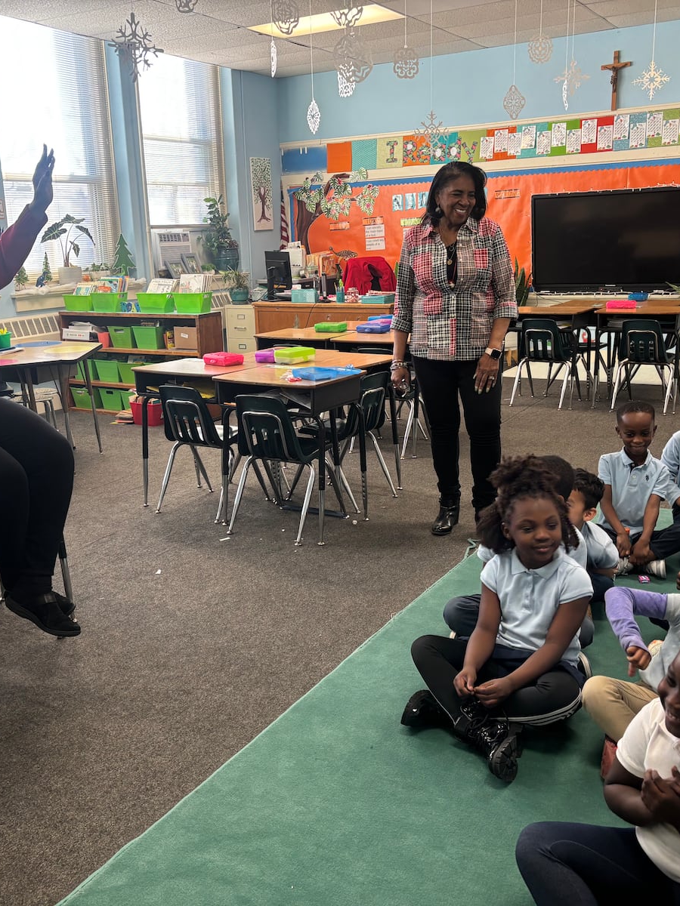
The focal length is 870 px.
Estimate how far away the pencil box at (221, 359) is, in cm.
507.8
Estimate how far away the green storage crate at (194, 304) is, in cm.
702.7
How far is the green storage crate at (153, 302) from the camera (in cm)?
717.2
